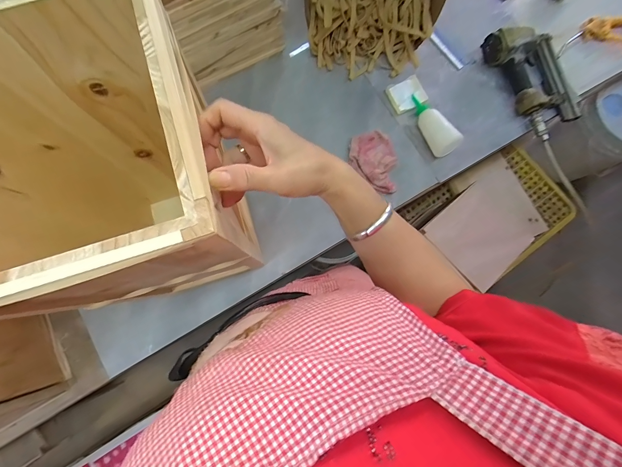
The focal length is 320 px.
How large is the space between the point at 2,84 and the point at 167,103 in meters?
0.23

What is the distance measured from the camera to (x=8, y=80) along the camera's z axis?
33.7 cm

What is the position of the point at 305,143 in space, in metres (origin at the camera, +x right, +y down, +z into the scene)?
(-0.005, -0.085, 0.306)

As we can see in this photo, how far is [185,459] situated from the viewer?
17.6 cm

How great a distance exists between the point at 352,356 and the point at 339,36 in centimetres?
73.0

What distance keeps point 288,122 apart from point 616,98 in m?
1.01

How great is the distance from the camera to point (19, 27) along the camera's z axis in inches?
11.62

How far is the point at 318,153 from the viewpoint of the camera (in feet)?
1.01

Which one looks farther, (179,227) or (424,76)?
(424,76)

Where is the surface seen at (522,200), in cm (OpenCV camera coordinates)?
(70.7, -10.9, 108.2)

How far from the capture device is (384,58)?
0.74 metres

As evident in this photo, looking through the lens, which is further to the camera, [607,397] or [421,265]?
[421,265]

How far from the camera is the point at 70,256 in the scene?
0.776 ft

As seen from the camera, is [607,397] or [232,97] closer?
[607,397]

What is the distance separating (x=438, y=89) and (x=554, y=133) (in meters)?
0.77

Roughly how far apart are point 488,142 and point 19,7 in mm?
811

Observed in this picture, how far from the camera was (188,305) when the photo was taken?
659 millimetres

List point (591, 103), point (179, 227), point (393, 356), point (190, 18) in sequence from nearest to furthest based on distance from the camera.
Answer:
1. point (393, 356)
2. point (179, 227)
3. point (190, 18)
4. point (591, 103)

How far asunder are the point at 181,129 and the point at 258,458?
0.23m

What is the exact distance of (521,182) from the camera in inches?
43.76

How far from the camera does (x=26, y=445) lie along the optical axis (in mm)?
922

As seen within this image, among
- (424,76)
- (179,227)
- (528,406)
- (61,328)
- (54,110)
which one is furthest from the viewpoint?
(424,76)

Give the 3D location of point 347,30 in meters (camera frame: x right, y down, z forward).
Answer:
(0.079, -0.440, 0.702)
